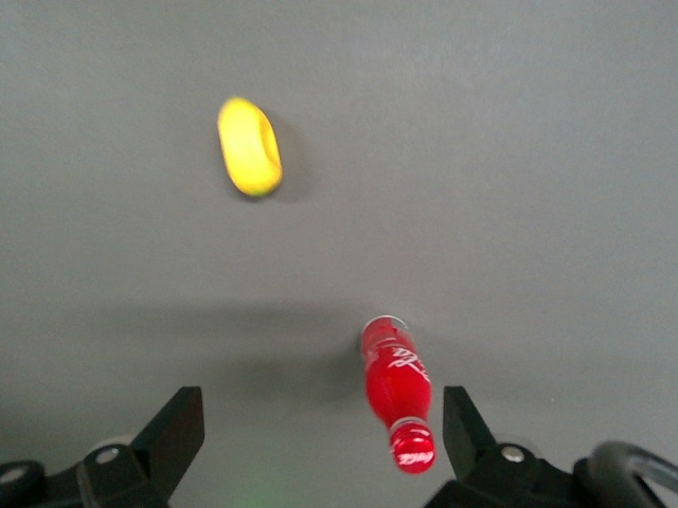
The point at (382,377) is 12.5 cm above the tabletop.
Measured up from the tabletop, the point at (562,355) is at 0.0 cm.
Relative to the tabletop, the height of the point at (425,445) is 19.3 cm.
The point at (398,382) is 13.4 cm above the tabletop.
